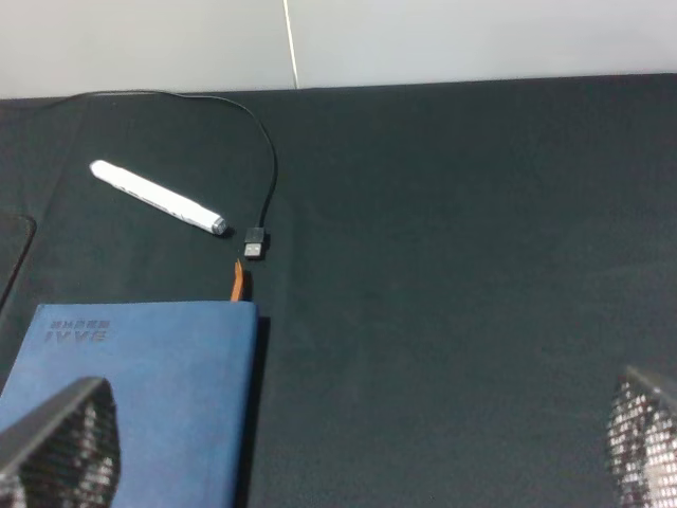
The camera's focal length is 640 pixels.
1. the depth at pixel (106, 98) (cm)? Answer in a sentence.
Measured from the camera, pixel (106, 98) is 66.9 centimetres away.
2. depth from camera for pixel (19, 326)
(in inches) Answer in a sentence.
In camera coordinates, pixel (19, 326) has a depth of 18.7 inches.
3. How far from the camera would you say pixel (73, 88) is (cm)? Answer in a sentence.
Pixel (73, 88) is at a depth of 67.5 centimetres.
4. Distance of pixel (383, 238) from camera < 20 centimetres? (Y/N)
N
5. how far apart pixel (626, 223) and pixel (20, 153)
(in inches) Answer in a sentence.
The straight-line distance between pixel (626, 223) and pixel (20, 153) is 21.3 inches.
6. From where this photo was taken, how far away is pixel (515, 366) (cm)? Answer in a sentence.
Pixel (515, 366) is at a depth of 42.7 centimetres.
